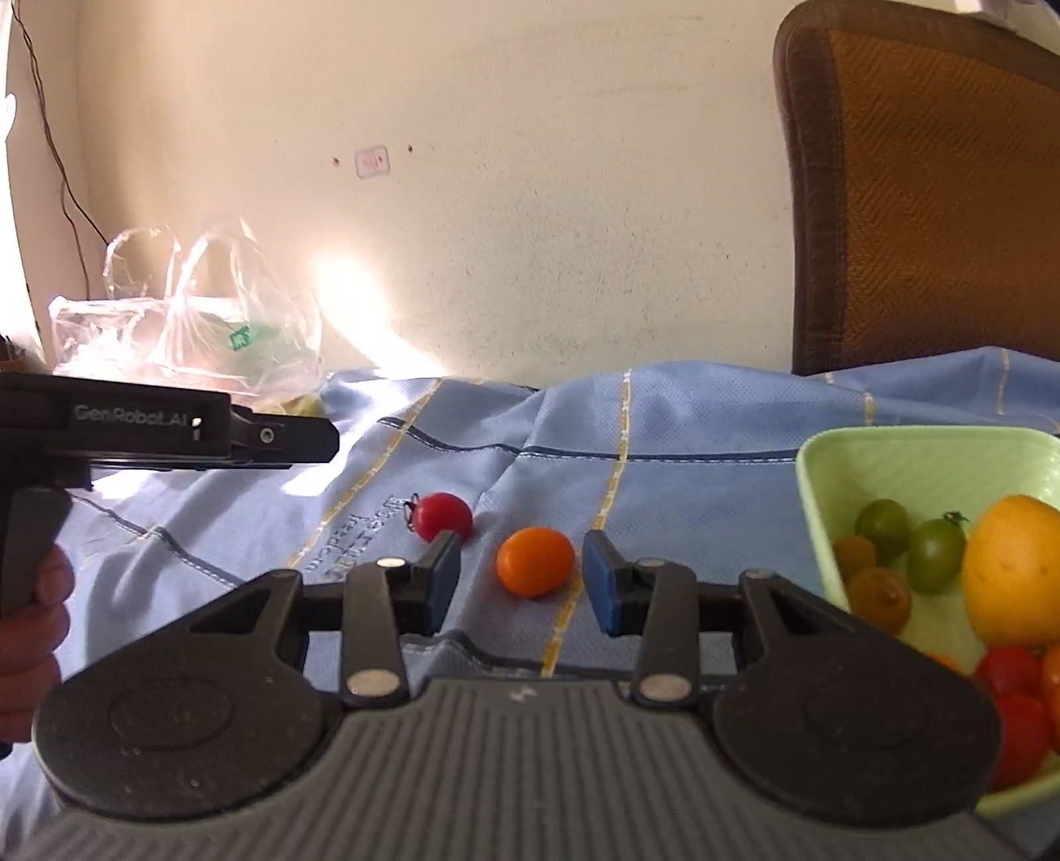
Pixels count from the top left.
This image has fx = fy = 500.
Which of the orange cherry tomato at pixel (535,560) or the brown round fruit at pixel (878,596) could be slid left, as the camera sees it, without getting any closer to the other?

the orange cherry tomato

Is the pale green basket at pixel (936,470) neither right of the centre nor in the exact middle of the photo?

no

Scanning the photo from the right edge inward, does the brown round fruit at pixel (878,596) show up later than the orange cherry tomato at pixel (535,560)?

no

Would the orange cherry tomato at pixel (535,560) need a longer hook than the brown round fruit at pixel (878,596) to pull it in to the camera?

yes

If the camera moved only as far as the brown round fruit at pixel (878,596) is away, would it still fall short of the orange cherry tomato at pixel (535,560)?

yes

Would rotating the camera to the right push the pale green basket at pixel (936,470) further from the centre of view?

no

